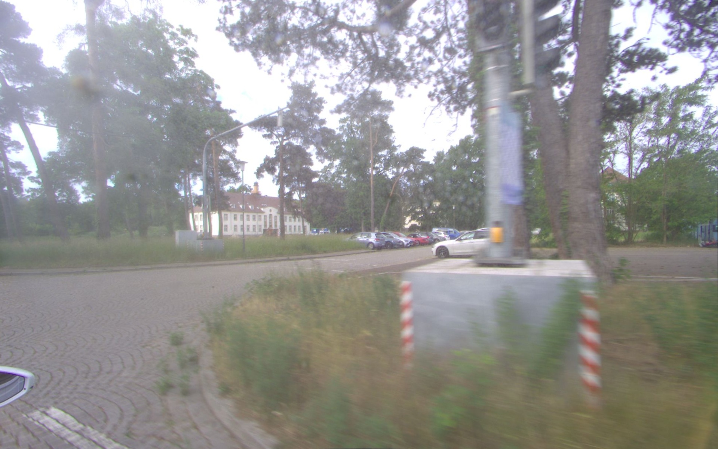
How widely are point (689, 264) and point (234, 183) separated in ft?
227

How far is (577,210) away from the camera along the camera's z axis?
6.30 m

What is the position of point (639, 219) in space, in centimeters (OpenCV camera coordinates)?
(1903, -81, 2493)

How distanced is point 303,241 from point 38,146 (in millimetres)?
18183

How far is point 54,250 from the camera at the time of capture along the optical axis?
17.7 meters

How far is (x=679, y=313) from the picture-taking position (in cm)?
428

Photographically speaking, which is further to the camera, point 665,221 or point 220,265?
point 665,221

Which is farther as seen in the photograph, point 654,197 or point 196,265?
point 654,197

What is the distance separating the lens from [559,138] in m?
6.73

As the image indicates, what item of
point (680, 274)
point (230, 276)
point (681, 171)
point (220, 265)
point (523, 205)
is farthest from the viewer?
point (681, 171)

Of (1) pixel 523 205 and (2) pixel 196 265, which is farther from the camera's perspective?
(2) pixel 196 265

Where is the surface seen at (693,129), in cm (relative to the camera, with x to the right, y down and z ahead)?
(1967, -579, 2163)

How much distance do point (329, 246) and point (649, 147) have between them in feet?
67.3

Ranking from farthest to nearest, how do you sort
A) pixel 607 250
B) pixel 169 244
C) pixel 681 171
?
1. pixel 681 171
2. pixel 169 244
3. pixel 607 250

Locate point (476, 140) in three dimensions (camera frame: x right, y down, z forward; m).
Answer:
(2.14, -1.60, 6.70)

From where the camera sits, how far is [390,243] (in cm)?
3270

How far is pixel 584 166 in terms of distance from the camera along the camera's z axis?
6404 millimetres

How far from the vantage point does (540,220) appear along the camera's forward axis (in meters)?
6.17

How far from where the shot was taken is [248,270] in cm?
1433

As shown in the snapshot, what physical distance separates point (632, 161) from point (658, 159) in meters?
4.90

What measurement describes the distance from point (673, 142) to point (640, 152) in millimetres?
3063

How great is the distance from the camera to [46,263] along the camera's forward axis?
16.9 metres

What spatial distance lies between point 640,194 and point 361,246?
21.1 metres
